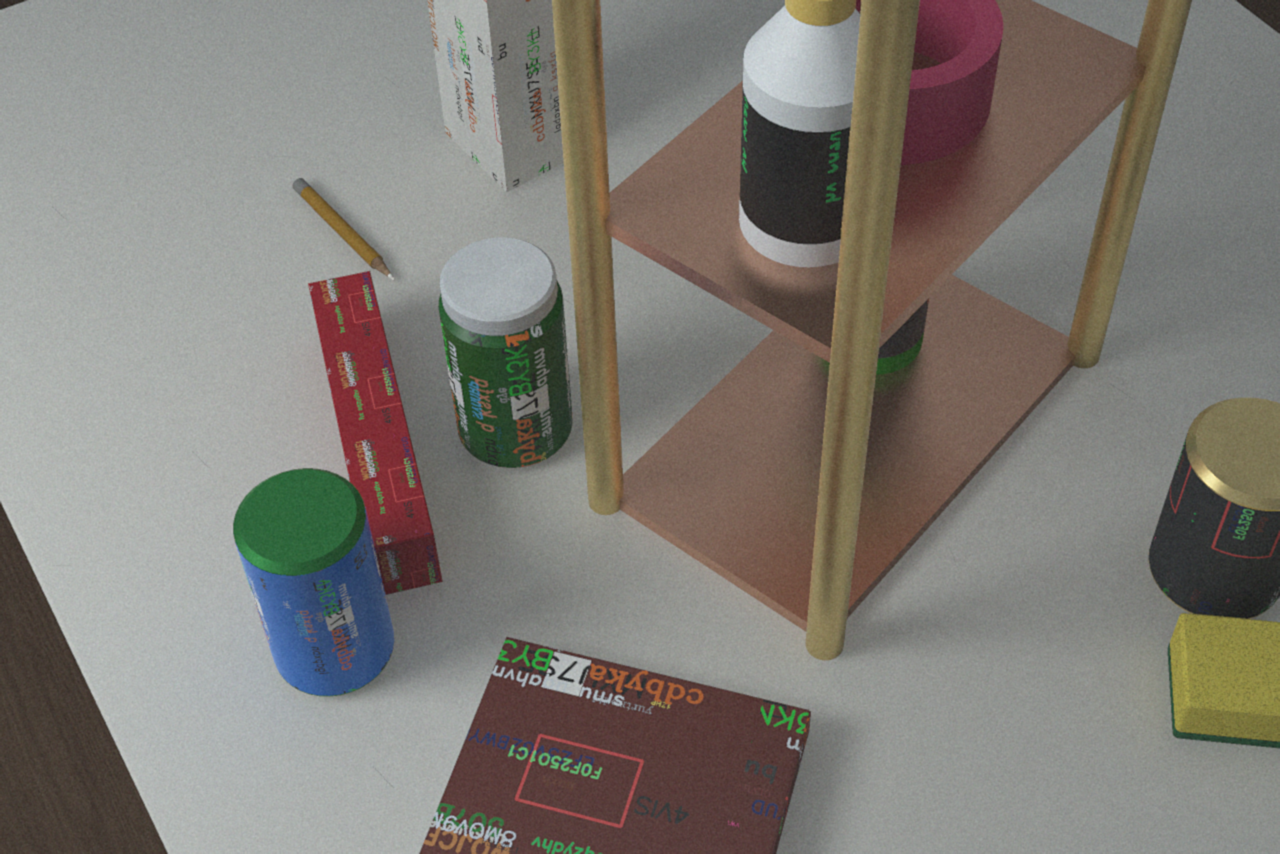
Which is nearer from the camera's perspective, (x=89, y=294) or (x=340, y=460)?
(x=340, y=460)

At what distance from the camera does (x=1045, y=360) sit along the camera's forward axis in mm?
1115

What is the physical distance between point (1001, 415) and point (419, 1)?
22.05 inches

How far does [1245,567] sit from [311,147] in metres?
0.676

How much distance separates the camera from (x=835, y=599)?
0.950 metres

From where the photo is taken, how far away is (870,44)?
26.52 inches

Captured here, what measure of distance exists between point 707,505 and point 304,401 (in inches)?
10.21

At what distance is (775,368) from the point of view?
1.116 meters

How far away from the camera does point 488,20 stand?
1121 millimetres

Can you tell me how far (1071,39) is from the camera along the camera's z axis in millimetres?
959

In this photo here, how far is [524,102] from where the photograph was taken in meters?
1.187

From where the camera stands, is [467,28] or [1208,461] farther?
[467,28]

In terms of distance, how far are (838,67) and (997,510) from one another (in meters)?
0.362

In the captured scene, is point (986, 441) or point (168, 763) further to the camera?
point (986, 441)

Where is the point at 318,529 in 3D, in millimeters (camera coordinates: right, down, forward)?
(-158, 51, 907)

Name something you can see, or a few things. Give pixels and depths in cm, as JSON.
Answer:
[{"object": "pen", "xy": [341, 227], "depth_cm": 120.1}, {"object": "can", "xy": [1223, 513], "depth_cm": 93.5}]

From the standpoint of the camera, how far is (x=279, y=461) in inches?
42.94

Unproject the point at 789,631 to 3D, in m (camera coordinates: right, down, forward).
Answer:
(0.082, 0.112, 1.007)
